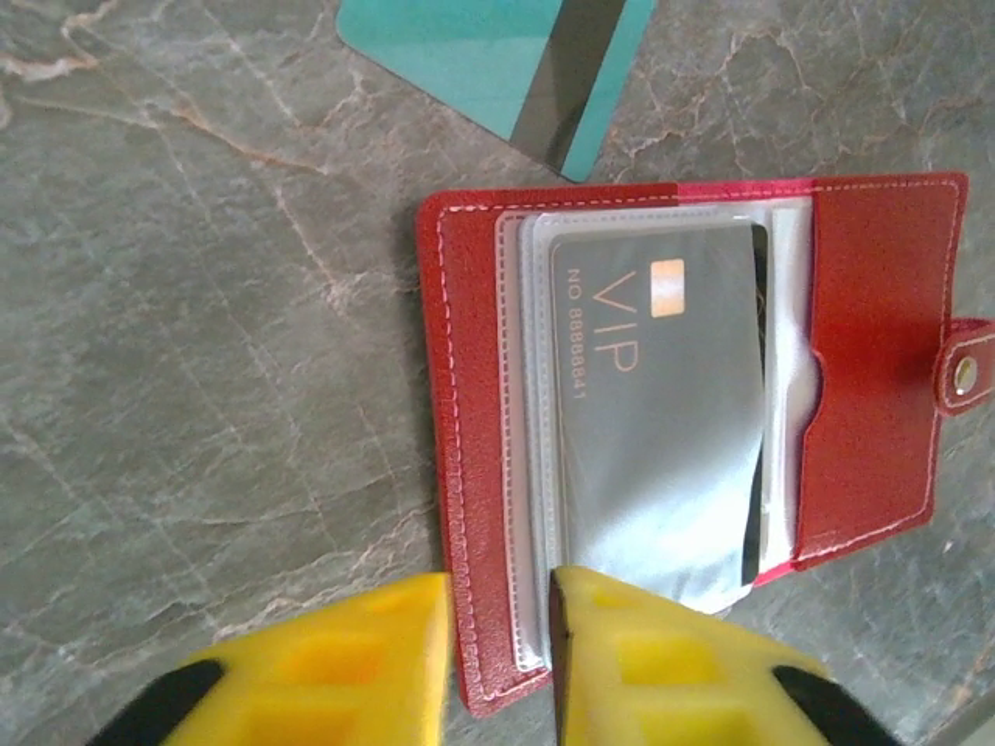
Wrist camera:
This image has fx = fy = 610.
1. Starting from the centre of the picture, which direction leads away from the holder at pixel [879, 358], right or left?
left
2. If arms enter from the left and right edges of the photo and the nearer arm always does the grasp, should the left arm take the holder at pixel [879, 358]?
no
